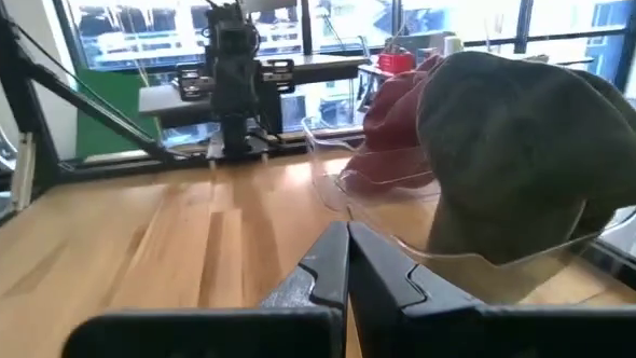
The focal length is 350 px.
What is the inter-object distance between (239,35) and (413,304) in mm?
581

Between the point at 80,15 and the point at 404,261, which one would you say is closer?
the point at 404,261

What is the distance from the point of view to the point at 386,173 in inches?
19.07

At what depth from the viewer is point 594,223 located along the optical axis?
268mm

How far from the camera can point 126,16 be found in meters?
2.933

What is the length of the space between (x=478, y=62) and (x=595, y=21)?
5124 mm

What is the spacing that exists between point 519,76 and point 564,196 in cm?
9.8

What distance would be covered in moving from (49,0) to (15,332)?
3533 millimetres

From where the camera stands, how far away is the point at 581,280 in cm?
34.0

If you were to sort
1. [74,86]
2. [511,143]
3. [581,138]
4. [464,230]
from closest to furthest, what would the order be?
[581,138]
[511,143]
[464,230]
[74,86]

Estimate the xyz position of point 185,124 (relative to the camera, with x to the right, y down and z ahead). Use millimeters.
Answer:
(-394, -162, 1037)

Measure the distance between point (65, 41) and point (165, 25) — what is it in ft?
2.812

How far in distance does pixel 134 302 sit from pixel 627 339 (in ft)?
1.305

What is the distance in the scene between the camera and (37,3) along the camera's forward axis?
2812 millimetres

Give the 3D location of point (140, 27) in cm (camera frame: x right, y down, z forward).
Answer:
(-153.7, -131.1, 298.0)

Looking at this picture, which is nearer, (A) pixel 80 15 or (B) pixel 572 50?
(A) pixel 80 15

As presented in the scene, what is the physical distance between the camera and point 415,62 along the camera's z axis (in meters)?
2.456

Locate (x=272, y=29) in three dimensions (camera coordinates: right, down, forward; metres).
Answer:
(-0.378, -1.227, 2.851)

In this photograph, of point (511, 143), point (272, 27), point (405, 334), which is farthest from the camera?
point (272, 27)

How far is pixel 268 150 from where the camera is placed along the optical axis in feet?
2.425

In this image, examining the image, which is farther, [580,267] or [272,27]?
[272,27]

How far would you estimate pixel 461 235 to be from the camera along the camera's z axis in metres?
0.316

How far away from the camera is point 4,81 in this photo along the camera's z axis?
600 mm
